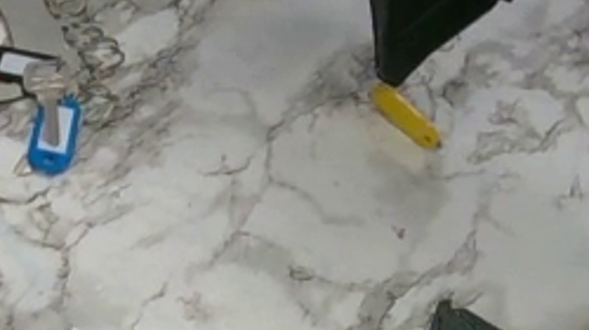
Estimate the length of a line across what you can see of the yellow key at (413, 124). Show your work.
Actual size ~ 5.0 cm
Edge pixels: (376, 87), (436, 147)
Size in pixels = sqrt((436 - 376)**2 + (147 - 87)**2) = 85 px
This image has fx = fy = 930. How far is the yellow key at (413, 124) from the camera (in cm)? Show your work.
Depth = focal length * actual size / size in pixels = 930 * 5.0 / 85 = 54.7 cm
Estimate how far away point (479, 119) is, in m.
0.571
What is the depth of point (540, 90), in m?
0.602
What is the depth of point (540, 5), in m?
0.659
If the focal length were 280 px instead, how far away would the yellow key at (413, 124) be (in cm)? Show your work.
Depth = focal length * actual size / size in pixels = 280 * 5.0 / 85 = 16.5 cm
